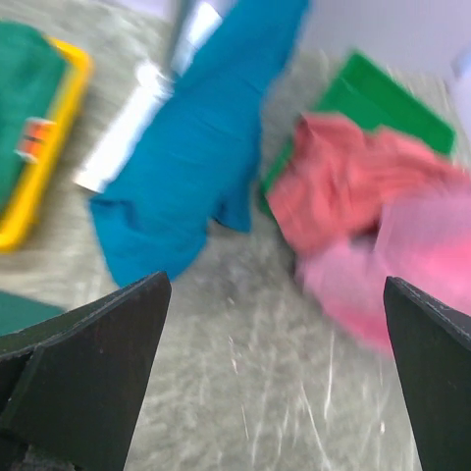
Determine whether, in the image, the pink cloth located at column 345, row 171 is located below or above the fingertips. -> above
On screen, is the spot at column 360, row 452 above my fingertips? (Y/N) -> N
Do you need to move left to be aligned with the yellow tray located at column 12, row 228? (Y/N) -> Y
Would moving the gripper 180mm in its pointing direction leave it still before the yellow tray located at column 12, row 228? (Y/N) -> N
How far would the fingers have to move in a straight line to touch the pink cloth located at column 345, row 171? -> 374mm
